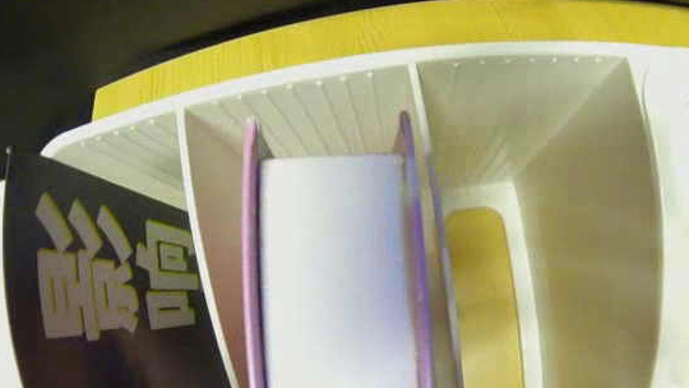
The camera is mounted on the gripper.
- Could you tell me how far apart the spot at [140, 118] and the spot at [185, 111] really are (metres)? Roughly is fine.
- approximately 0.02 m
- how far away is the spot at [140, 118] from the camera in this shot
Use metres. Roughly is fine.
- approximately 0.14 m
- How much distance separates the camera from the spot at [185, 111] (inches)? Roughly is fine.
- approximately 5 in
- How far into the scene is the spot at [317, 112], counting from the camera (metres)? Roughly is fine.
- approximately 0.16 m
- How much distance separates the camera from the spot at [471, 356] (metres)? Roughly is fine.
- approximately 0.26 m
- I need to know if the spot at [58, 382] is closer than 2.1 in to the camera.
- no
